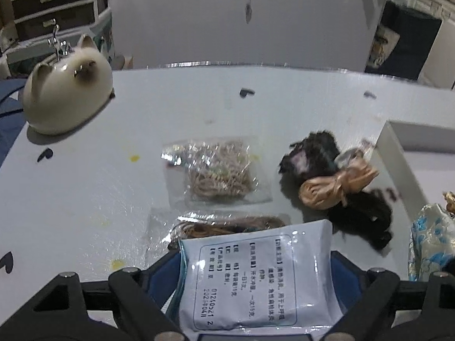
In a horizontally mirrored copy of this shot, the table among black scrunchies seen at (313, 150) sits on which side of the cream cat-shaped ornament seen at (66, 92), left or right? Return JSON.
=> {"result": "left"}
Which direction, left or right, would the printed label seen at (251, 289) need to go to end up on the other side of the peach satin scrunchie seen at (336, 185) as seen by the camera? Return JSON.
=> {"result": "right"}
Wiping the photo from its right edge toward its left edge, which gets reached sooner, the printed label seen at (251, 289) or the cream cat-shaped ornament seen at (66, 92)? Return JSON.
=> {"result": "the printed label"}
If a ripple spread out evenly in all directions from the camera, which object would it pass second, the printed label seen at (251, 289) or the table among black scrunchies seen at (313, 150)? Return JSON.
=> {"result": "the table among black scrunchies"}
